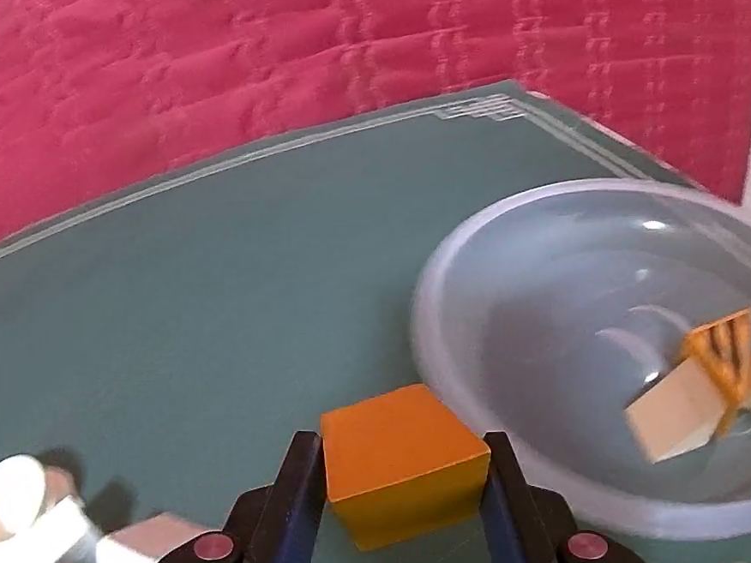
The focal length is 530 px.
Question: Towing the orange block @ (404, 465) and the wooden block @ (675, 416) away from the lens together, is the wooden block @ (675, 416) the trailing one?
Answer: No

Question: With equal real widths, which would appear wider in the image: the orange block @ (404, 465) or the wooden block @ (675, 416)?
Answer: The orange block

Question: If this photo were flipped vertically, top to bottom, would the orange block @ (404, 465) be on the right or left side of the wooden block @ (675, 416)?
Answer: Left

